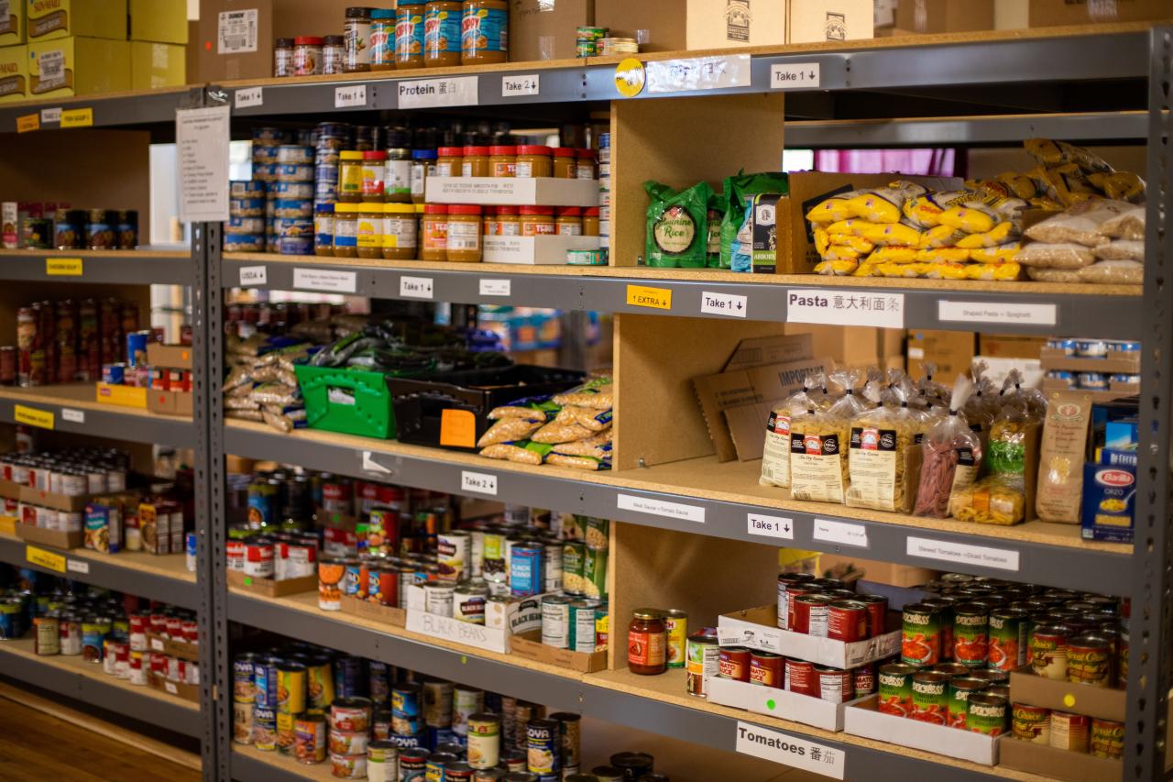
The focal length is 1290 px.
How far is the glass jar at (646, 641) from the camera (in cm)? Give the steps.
Edges: (647, 608), (646, 675)
True span ~ 15.6 cm
Apparent span = sqrt((647 - 646)**2 + (675 - 608)**2) = 67 px
Depth = focal length * true span / apparent span = 1290 * 15.6 / 67 = 300.4 cm
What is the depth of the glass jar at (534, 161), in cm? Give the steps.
Edges: (515, 161), (552, 161)
True span ~ 9.0 cm
Apparent span = 552 - 515 = 37 px
Depth = focal length * true span / apparent span = 1290 * 9.0 / 37 = 313.8 cm
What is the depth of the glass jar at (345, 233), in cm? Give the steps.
Edges: (346, 202), (344, 257)
True span ~ 15.0 cm
Apparent span = sqrt((346 - 344)**2 + (257 - 202)**2) = 55 px
Depth = focal length * true span / apparent span = 1290 * 15.0 / 55 = 351.8 cm
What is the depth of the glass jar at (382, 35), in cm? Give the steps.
Edges: (382, 8), (382, 70)
True span ~ 16.3 cm
Apparent span = 70 - 8 = 62 px
Depth = focal length * true span / apparent span = 1290 * 16.3 / 62 = 339.1 cm
